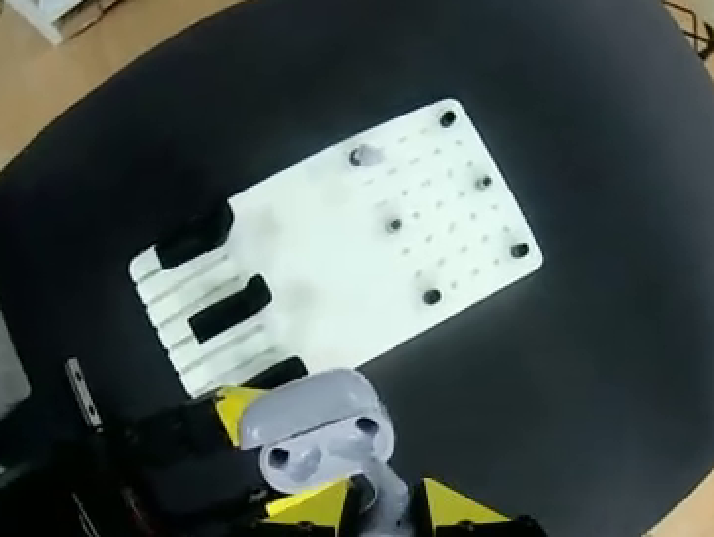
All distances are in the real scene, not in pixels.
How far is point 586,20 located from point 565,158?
192 millimetres

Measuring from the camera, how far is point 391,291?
307 mm

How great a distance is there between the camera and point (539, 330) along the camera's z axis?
316 millimetres

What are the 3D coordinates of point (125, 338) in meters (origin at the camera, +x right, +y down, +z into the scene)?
(-0.193, 0.050, 0.304)

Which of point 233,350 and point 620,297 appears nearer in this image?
point 233,350

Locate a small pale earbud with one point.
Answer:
[371, 510]

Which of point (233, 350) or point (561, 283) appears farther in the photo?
point (561, 283)

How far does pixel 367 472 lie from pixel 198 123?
0.308 metres

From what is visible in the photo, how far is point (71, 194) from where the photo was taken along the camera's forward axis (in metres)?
0.315

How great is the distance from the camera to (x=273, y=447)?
134 mm

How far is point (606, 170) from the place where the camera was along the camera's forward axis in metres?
0.332

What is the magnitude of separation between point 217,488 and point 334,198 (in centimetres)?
24.9

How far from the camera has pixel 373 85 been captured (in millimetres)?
331

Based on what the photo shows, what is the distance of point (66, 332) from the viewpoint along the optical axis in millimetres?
302

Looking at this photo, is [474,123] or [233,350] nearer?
[233,350]

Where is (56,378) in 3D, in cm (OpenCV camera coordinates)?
(-27.7, 8.4, 29.8)

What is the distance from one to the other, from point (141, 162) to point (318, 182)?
160 millimetres

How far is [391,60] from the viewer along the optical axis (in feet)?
1.094
